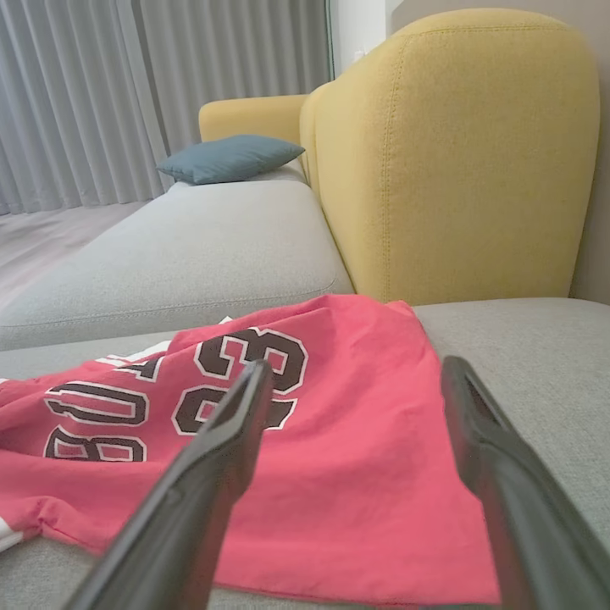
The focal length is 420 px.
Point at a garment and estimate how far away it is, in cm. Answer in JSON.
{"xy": [29, 458], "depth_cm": 23.1}
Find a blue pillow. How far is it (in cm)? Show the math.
Pixel: (228, 159)
Opposite edges: (166, 173), (296, 145)
Apparent size = √((296 - 166)² + (173 - 145)²) = 133 px
True size ≈ 54.2 cm
Depth = focal length × true size / apparent size = 420 × 54.2 / 133 = 171.2 cm
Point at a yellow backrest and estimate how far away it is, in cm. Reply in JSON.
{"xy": [450, 130], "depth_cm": 48.8}
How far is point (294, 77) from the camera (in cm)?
325.0
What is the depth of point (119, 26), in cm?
292.2
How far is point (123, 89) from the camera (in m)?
3.103
